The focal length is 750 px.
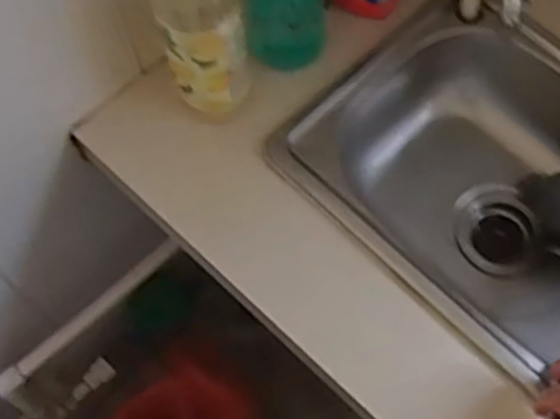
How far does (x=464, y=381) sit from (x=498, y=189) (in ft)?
0.90

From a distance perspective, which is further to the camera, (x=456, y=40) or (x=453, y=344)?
(x=456, y=40)

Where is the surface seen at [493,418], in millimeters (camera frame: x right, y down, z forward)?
(191, 187, 664)

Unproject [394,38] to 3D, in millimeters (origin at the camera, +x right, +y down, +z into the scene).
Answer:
(132, -196, 850)

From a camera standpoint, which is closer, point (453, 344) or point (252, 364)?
point (453, 344)

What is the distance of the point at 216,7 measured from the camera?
0.67 meters

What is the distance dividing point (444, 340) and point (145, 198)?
0.33 meters

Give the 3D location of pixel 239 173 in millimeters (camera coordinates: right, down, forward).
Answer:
(-40, -37, 765)

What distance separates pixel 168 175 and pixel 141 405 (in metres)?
0.54

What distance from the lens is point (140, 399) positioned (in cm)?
118.4

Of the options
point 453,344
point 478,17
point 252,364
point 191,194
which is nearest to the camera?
point 453,344

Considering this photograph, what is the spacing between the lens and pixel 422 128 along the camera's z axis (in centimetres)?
87.6

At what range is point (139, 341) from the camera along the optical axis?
1210mm

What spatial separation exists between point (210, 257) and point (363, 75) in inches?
10.42

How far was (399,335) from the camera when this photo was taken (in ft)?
2.29

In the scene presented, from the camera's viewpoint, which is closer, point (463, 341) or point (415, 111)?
point (463, 341)

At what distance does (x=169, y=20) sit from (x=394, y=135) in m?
0.32

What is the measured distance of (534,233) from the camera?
0.86 metres

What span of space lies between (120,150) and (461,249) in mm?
396

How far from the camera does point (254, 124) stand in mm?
790

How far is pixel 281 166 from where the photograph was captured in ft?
2.51

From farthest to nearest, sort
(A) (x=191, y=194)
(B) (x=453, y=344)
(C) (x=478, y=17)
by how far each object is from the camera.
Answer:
(C) (x=478, y=17) → (A) (x=191, y=194) → (B) (x=453, y=344)

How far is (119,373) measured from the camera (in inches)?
47.83
